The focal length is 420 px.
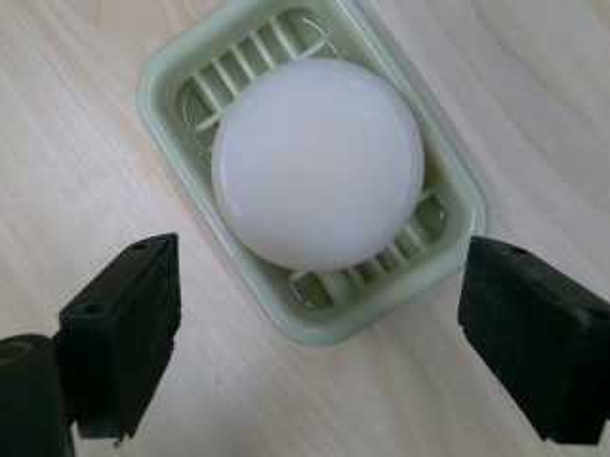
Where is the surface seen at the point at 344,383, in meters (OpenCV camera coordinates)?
(0.016, 0.066, 0.177)

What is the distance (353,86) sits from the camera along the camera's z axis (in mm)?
121

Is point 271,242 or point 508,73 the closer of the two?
point 271,242

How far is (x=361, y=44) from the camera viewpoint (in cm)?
14.2

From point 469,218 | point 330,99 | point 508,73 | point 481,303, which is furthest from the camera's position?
point 508,73

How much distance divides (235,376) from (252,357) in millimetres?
12

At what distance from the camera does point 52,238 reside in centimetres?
17.9

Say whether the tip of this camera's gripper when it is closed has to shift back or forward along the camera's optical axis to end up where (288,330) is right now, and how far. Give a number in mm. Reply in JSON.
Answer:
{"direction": "forward", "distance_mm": 29}

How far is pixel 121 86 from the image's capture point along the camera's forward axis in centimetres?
17.5

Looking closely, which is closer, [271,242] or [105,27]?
[271,242]

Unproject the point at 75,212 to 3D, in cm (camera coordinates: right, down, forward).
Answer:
(-10.2, -0.7, 17.8)

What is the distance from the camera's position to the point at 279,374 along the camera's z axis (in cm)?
17.8

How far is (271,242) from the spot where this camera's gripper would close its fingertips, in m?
0.02

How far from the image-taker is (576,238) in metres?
0.17

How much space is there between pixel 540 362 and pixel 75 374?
7.9cm

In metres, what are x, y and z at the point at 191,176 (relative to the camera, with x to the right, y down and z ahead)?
(-0.039, -0.018, 0.141)

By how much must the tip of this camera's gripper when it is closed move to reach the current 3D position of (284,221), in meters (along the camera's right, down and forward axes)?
(-0.008, -0.008, 0.010)

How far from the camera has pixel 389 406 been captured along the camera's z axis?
0.18 m

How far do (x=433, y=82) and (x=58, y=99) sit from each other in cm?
16.1

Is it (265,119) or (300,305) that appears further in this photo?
(300,305)

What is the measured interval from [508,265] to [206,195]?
0.309 feet

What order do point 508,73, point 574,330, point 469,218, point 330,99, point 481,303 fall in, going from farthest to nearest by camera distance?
1. point 508,73
2. point 469,218
3. point 330,99
4. point 481,303
5. point 574,330

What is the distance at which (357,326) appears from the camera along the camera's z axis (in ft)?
0.47

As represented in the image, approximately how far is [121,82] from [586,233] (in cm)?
20.3

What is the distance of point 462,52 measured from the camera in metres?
0.17

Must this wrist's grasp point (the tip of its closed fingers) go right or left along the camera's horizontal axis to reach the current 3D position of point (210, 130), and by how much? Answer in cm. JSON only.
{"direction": "left", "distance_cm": 3.8}

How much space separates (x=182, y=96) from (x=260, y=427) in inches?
5.58
